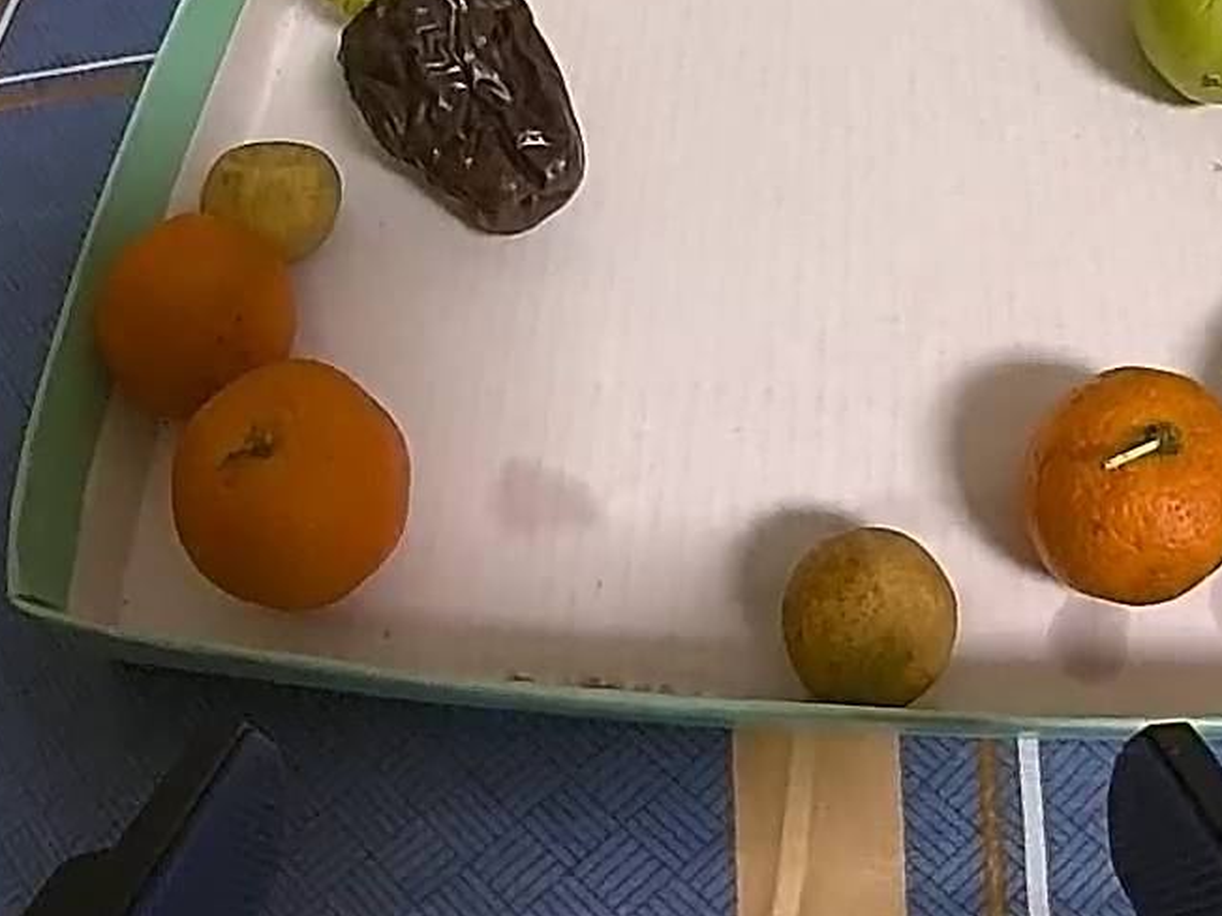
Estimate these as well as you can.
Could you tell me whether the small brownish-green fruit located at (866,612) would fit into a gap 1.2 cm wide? No.
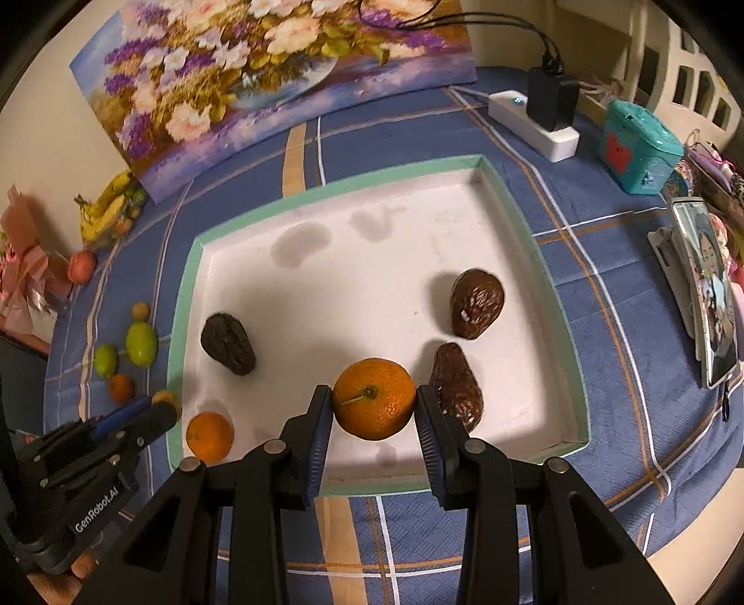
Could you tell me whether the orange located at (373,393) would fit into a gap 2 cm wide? No.
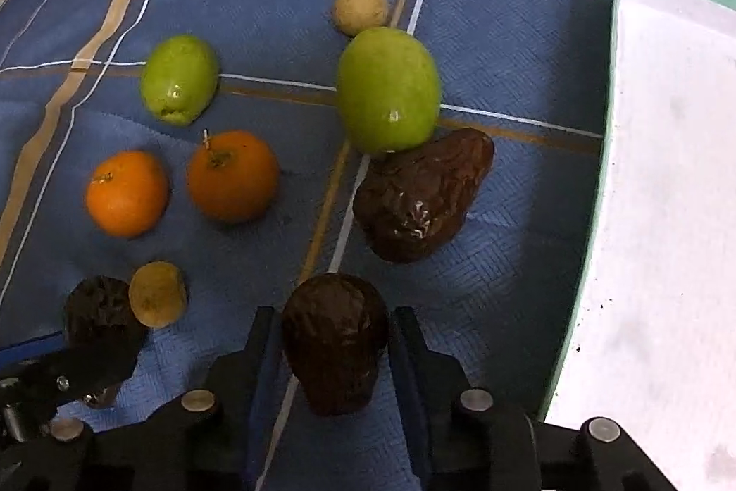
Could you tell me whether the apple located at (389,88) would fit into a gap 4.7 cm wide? Yes.
